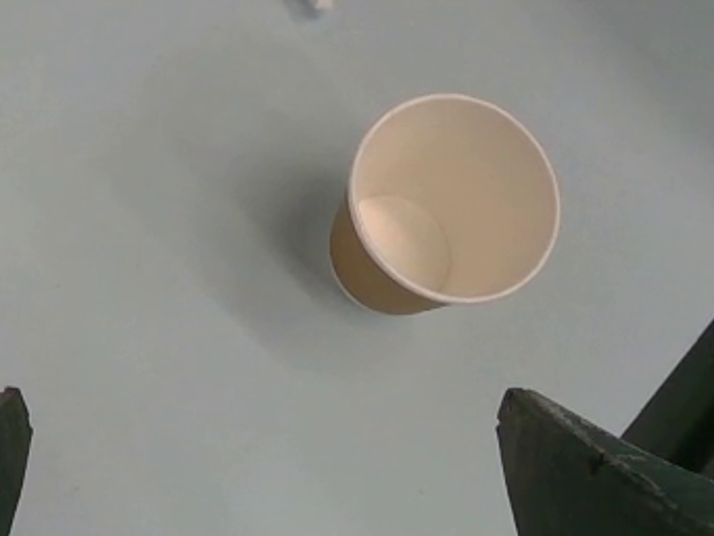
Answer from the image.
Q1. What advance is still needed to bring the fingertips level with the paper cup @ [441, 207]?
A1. About 0.220 meters, forward only.

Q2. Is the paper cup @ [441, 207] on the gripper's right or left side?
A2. right

